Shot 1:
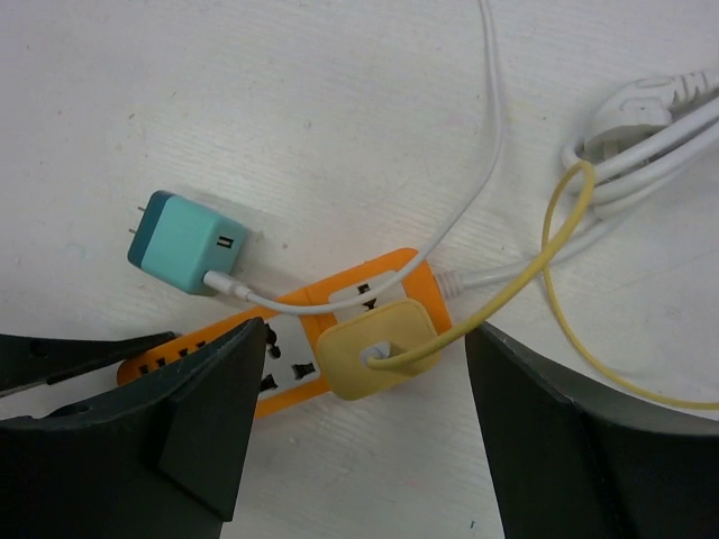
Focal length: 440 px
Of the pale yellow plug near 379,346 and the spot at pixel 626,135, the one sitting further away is the spot at pixel 626,135.
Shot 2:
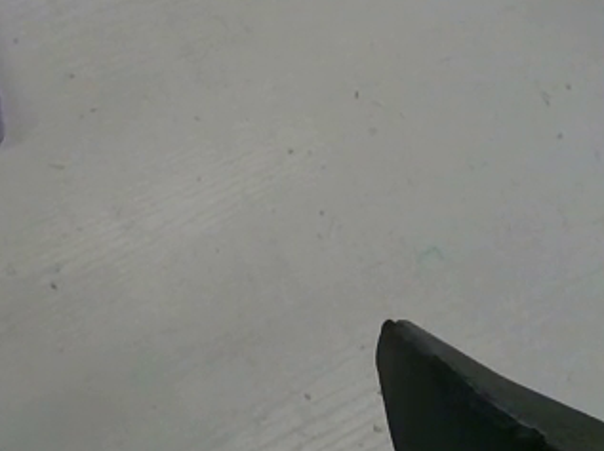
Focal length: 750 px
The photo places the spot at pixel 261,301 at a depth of three hundred sixteen millimetres.
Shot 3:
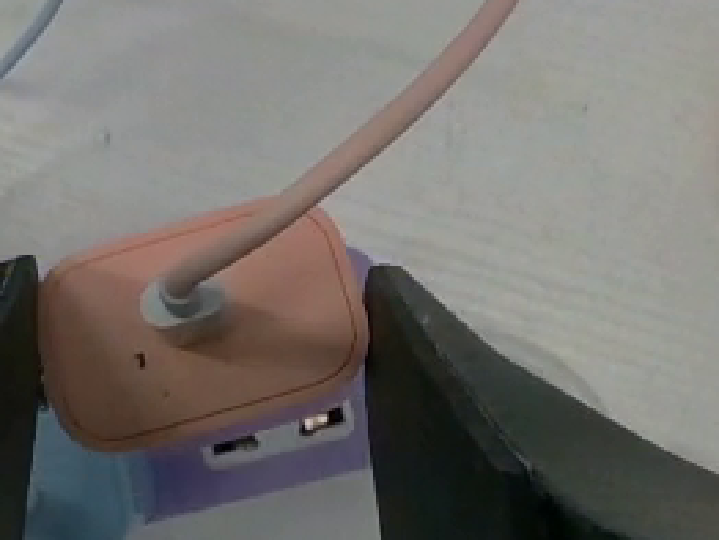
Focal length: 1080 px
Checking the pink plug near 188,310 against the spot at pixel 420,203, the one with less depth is the pink plug near 188,310.
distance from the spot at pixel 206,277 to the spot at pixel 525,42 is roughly one hundred sixty-five millimetres
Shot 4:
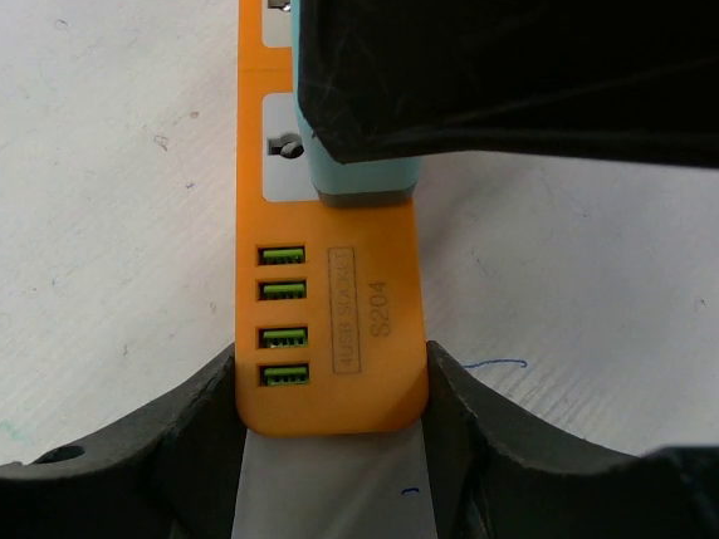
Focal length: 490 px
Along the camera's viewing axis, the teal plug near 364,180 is one hundred seventeen millimetres out.
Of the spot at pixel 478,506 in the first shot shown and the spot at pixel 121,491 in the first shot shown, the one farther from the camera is the spot at pixel 478,506 in the first shot shown.
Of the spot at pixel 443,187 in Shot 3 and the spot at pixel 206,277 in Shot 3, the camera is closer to the spot at pixel 206,277 in Shot 3.
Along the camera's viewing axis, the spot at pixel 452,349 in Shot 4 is one hundred fifty-two millimetres out.
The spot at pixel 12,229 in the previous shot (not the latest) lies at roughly two hundred sixty-eight millimetres from the camera.
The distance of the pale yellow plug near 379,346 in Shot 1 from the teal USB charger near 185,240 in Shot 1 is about one hundred eight millimetres.
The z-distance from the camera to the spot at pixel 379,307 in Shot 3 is one hundred thirty-four millimetres.
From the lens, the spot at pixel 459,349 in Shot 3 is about one hundred thirteen millimetres away.
